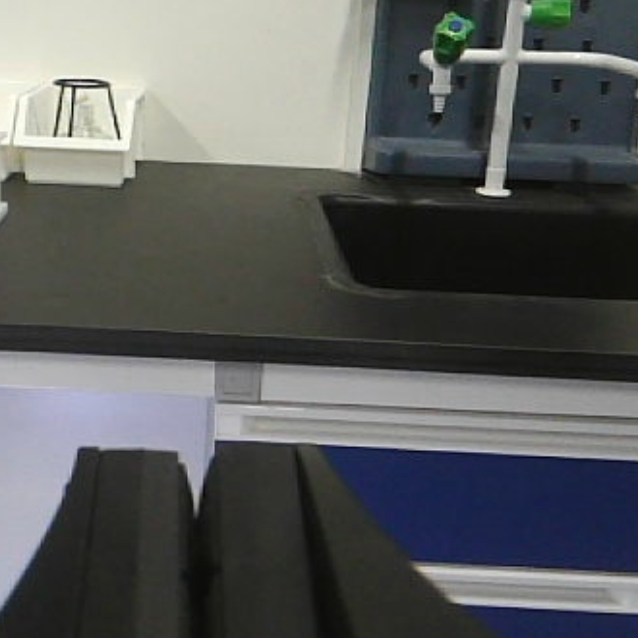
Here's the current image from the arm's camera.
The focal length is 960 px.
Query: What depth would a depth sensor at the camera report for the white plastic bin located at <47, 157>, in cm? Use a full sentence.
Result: The camera sees the white plastic bin located at <47, 157> at a depth of 127.2 cm.
